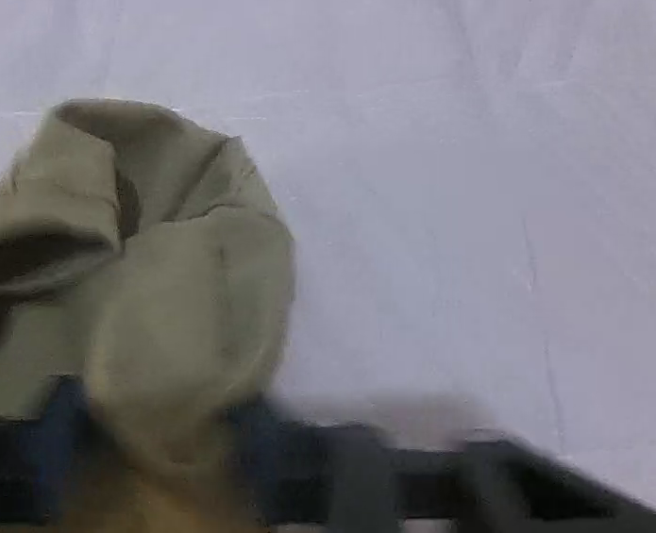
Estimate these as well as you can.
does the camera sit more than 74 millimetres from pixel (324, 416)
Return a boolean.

True

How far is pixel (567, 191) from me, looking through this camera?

210 millimetres

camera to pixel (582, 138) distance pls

222 millimetres

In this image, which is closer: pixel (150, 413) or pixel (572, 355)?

Pixel (150, 413)

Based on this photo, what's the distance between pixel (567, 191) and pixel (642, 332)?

51 millimetres

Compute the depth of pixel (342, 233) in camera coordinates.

199 millimetres

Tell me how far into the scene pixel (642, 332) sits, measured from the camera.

186 millimetres

